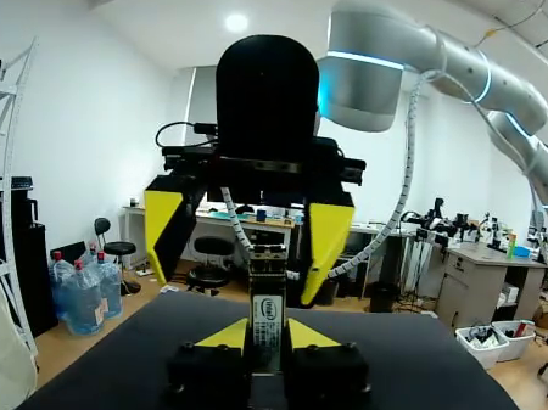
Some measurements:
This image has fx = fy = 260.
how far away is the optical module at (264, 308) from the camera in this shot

4.3 inches

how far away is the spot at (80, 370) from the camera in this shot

8.9 inches

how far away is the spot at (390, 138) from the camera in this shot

108.8 inches

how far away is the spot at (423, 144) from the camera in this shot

104.8 inches

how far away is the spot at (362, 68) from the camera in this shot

9.6 inches

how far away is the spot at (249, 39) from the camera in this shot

5.5 inches

